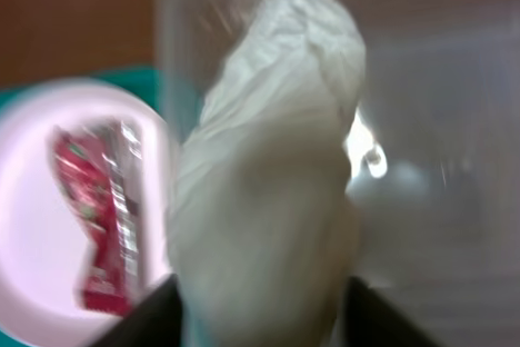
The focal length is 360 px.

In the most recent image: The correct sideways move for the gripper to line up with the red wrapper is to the left.
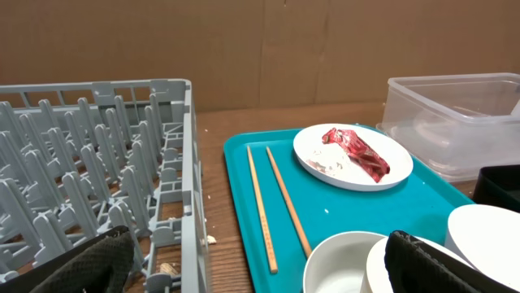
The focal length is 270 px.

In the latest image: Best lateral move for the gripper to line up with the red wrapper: right.
